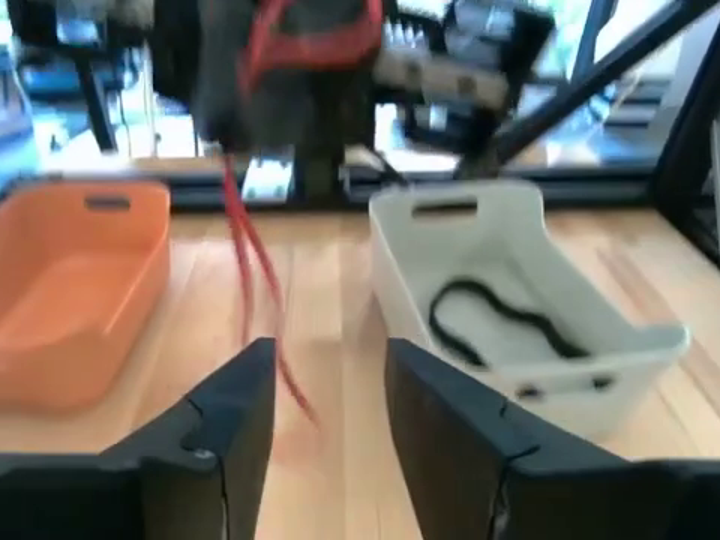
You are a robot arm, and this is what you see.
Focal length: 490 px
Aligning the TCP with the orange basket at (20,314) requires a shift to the left.
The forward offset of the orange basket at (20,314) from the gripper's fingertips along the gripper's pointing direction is 0.280 meters.
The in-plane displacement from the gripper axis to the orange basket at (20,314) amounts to 0.242 meters to the left and 0.118 meters down.
